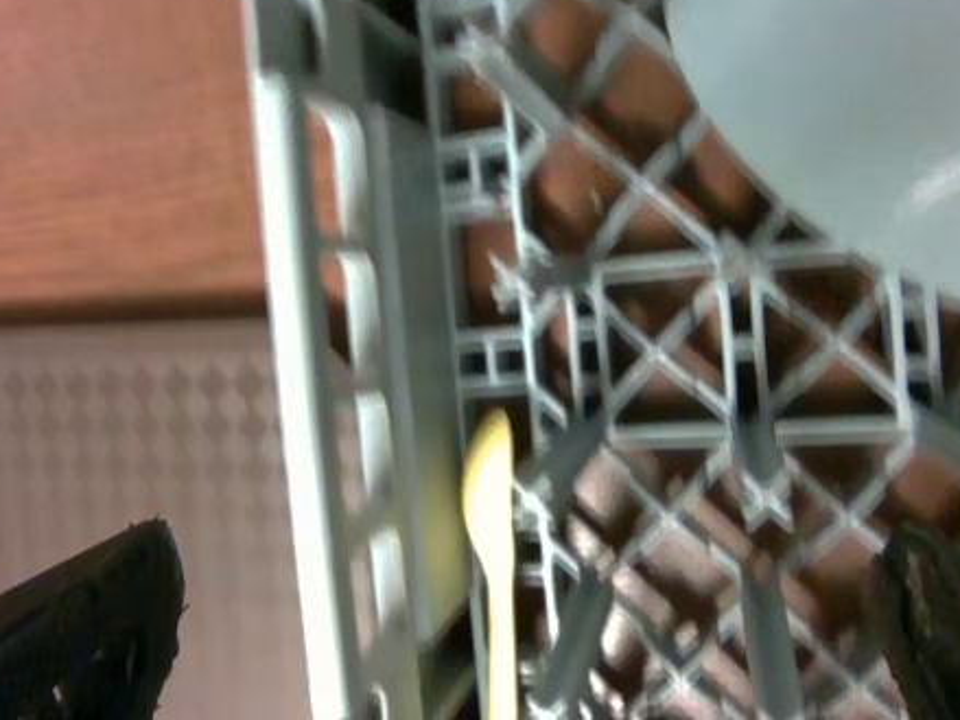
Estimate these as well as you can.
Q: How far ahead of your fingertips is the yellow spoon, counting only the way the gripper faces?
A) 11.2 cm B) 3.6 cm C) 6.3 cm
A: A
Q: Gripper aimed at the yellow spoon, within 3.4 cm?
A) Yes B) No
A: B
